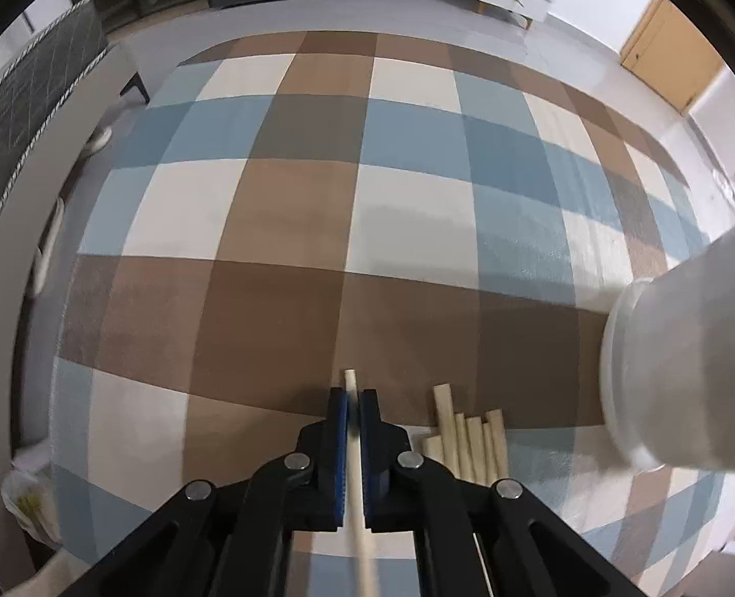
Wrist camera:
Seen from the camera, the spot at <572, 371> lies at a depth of 0.136 m.
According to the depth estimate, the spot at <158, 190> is 0.148 m from the camera.
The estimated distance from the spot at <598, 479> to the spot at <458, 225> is 0.162 m.
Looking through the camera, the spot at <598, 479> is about 0.119 m away.
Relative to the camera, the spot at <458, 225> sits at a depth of 0.154 m.
